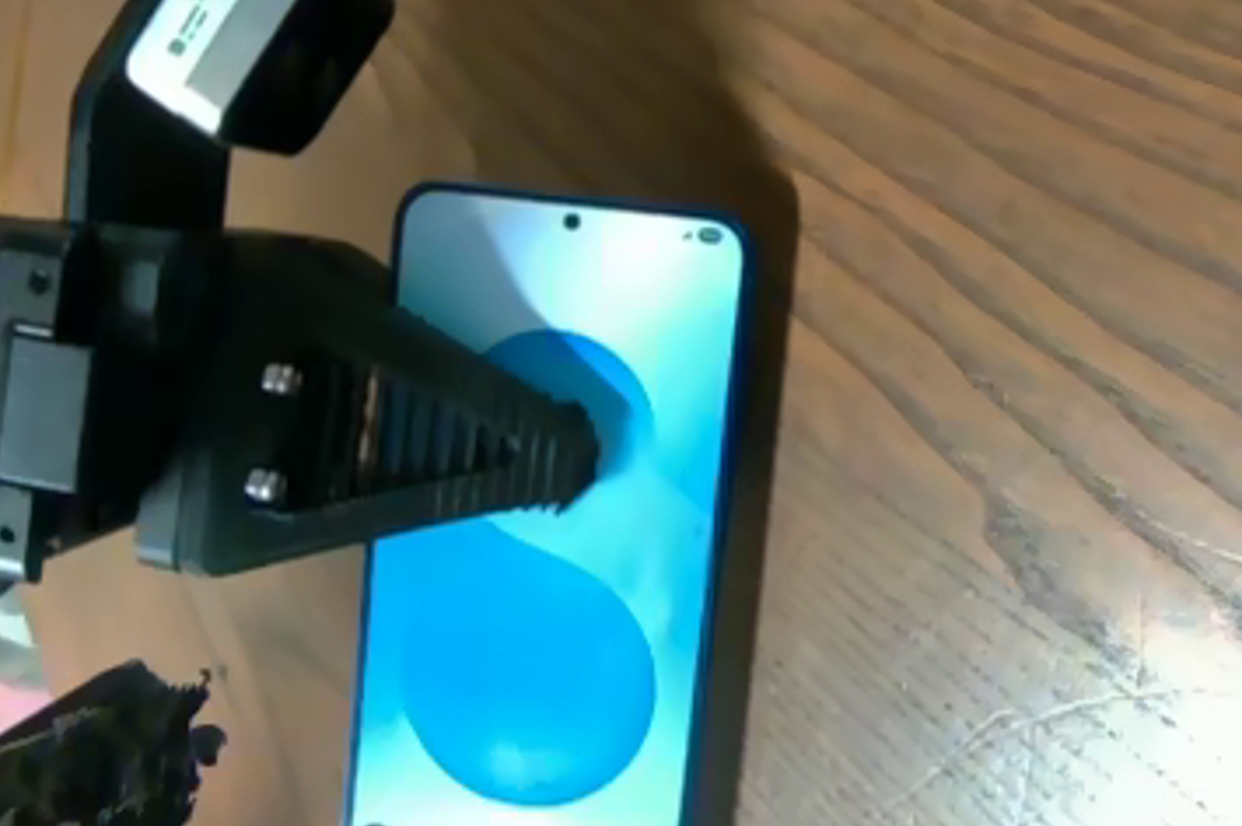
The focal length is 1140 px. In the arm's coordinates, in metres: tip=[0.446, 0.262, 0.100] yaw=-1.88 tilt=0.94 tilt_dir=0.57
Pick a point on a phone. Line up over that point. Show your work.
Phone: at (540, 607)
Going straight down, the gripper lands at: (1229, 610)
Gap right in the picture ≈ -0.128 m
Gap up in the picture ≈ -0.009 m
Picture right, in the arm's axes = (cos(yaw), sin(yaw)) = (cos(-1.88), sin(-1.88)) = (-0.304, -0.953)
Picture up, in the arm's axes = (-sin(yaw), cos(yaw)) = (0.953, -0.304)
Move = gap right × picture right + gap up × picture up = -0.128 × (-0.304, -0.953) + (-0.009) × (0.953, -0.304) = (0.030, 0.125) m
Goal = tip + move = (0.446, 0.262) + (0.030, 0.125) = (0.476, 0.387) m
Length of the move = √(0.030² + 0.125²) = 0.129 m
Lined up before the move (within 0.02 m)? 0.129 ≥ 0.02, so no
